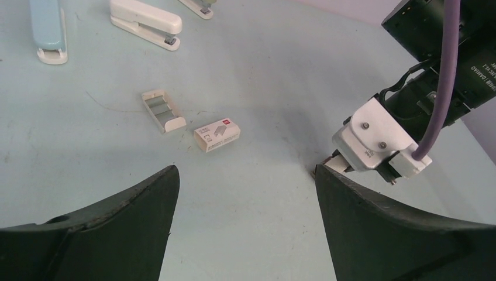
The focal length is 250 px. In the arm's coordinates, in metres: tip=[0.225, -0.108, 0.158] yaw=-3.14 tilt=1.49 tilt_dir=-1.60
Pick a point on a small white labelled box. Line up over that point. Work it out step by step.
Small white labelled box: pixel (219, 133)
Spot straight below the gripper: (193, 234)
Offset right in the image: about 0.014 m
Offset up in the image: about 0.122 m
Image right, in the arm's axes = (cos(yaw), sin(yaw)) = (cos(-3.14), sin(-3.14)) = (-1.000, -0.002)
Image up, in the arm's axes = (-sin(yaw), cos(yaw)) = (0.002, -1.000)
Move = offset right * image right + offset up * image up = 0.014 * (-1.000, -0.002) + 0.122 * (0.002, -1.000) = (-0.014, -0.122) m
Target = tip + move = (0.225, -0.108) + (-0.014, -0.122) = (0.211, -0.230) m
Length of the move = sqrt((-0.014)^2 + (-0.122)^2) = 0.123 m
Already lined up (within 0.02 m)? 0.123 >= 0.02, so no
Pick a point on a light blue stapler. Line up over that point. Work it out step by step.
Light blue stapler: pixel (47, 13)
Spot straight below the gripper: (193, 234)
Offset right in the image: about -0.211 m
Offset up in the image: about 0.221 m
Image right, in the arm's axes = (cos(yaw), sin(yaw)) = (cos(-3.14), sin(-3.14)) = (-1.000, -0.002)
Image up, in the arm's axes = (-sin(yaw), cos(yaw)) = (0.002, -1.000)
Move = offset right * image right + offset up * image up = -0.211 * (-1.000, -0.002) + 0.221 * (0.002, -1.000) = (0.211, -0.221) m
Target = tip + move = (0.225, -0.108) + (0.211, -0.221) = (0.436, -0.329) m
Length of the move = sqrt(0.211^2 + (-0.221)^2) = 0.306 m
Already lined up (within 0.02 m)? 0.306 >= 0.02, so no
